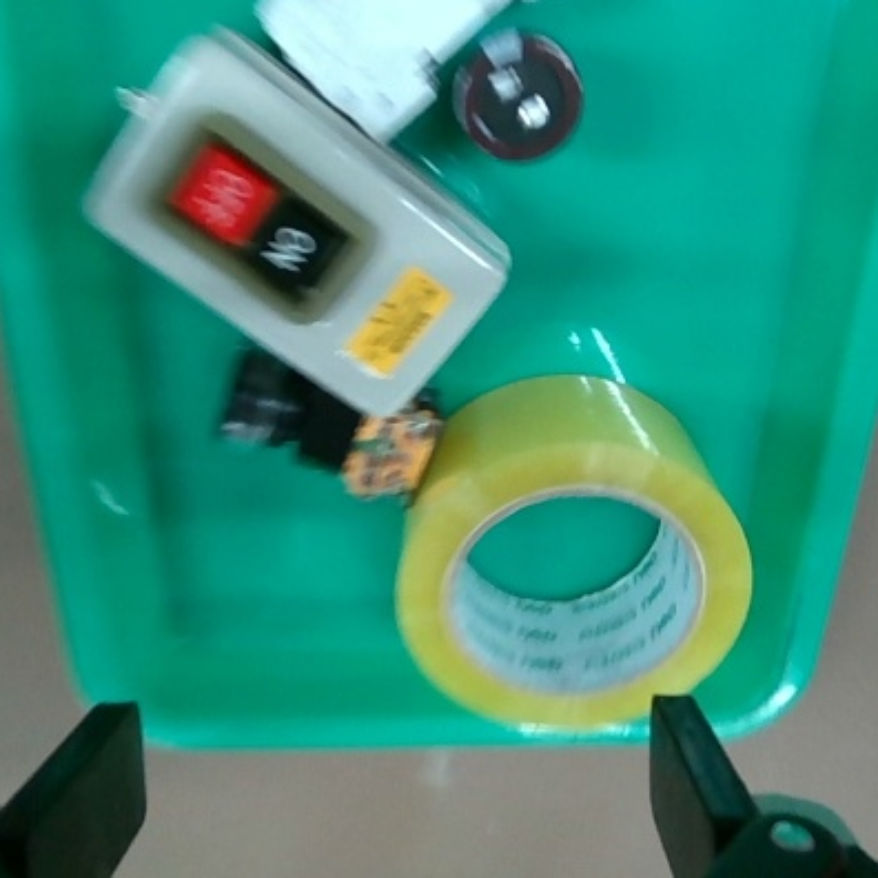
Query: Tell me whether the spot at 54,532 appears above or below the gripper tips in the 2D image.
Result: Above
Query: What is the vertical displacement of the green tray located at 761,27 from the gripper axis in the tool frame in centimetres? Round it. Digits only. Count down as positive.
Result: -16
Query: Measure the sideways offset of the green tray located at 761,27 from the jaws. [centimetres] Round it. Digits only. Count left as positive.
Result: -10
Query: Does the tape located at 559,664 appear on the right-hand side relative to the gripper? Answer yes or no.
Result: Yes
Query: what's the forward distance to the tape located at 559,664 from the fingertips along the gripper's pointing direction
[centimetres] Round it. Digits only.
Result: 13
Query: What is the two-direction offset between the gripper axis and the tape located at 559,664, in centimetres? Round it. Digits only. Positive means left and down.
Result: (-5, 4)
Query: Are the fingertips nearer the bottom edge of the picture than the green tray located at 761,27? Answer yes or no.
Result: Yes
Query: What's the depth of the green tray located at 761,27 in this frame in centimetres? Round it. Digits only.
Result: 24
